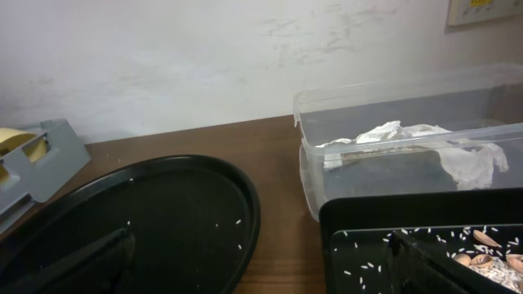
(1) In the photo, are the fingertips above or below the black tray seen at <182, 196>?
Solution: below
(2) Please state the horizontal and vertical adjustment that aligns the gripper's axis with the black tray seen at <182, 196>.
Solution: left by 12.0 centimetres; down by 16.8 centimetres
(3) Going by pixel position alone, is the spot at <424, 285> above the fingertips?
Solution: no
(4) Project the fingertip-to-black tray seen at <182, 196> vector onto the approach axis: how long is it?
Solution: 26.8 centimetres
